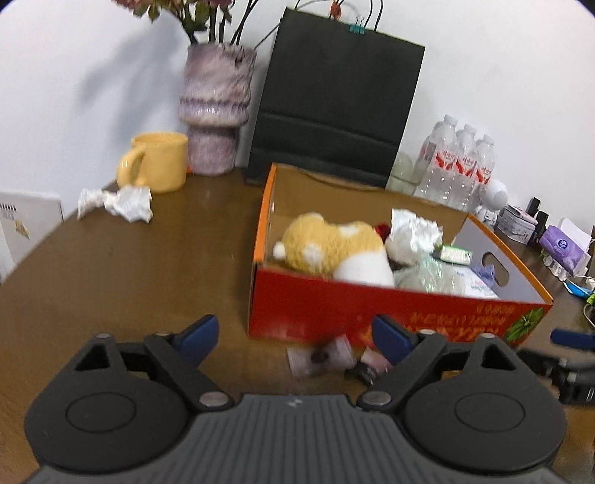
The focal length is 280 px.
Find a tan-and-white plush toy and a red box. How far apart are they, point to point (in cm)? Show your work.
Tan-and-white plush toy: pixel (350, 252), depth ≈ 24.9 cm
Red box: pixel (292, 306), depth ≈ 18.3 cm
Gap across the image ≈ 6.2 cm
Depth gap = 24.9 − 18.3 = 6.6 cm
Distance = √(gap across the image² + depth gap²) = √(6.2² + 6.6²) = 9.1 cm
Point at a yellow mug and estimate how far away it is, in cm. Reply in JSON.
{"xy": [156, 162], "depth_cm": 35.6}
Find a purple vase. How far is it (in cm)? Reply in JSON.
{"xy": [218, 73], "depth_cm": 37.0}
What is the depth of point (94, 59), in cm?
40.6
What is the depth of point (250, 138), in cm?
53.6
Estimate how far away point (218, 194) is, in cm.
41.7
